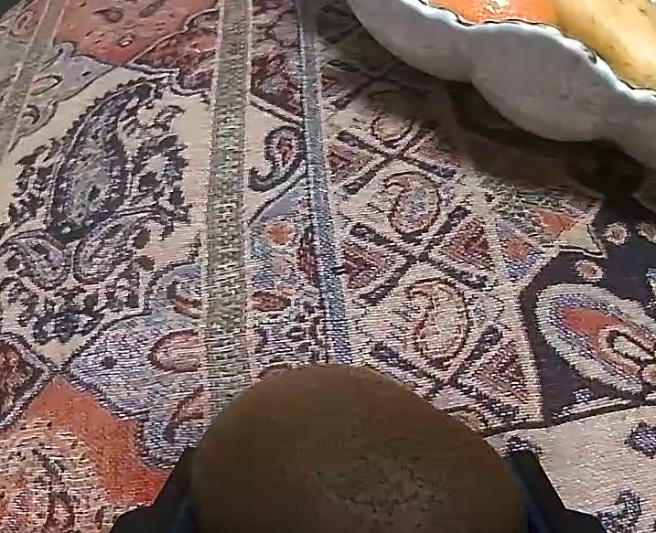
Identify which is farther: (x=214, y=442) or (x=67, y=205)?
(x=67, y=205)

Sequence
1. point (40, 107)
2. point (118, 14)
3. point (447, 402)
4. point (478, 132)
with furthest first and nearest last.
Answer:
1. point (118, 14)
2. point (40, 107)
3. point (478, 132)
4. point (447, 402)

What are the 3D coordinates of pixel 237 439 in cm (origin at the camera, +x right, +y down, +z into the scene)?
(-1.5, 2.7, 8.5)

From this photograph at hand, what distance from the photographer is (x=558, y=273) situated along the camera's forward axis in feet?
0.533

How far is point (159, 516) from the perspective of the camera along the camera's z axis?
0.084 metres

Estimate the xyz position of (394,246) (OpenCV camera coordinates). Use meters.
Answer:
(0.020, -0.006, 0.171)

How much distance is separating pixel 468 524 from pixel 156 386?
4.00 inches

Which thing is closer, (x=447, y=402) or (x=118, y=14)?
(x=447, y=402)

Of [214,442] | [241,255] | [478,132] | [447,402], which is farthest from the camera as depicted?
[478,132]

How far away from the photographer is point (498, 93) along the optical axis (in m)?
0.153

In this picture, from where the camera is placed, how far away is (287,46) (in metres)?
0.227

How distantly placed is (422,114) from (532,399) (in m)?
0.112

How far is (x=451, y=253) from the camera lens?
0.169 m

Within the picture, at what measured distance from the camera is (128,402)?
14.8 cm

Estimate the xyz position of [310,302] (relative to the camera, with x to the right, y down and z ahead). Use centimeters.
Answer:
(-0.5, 1.0, 16.2)

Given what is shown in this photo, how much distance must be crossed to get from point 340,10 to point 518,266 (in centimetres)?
15.0

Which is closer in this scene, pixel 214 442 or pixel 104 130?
pixel 214 442

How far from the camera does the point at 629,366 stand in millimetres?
146

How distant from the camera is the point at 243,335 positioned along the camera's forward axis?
0.515 feet

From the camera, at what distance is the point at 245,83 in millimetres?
214

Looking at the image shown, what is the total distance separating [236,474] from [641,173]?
178 millimetres

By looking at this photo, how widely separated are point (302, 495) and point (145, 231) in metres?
0.124

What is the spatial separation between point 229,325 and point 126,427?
0.041 metres
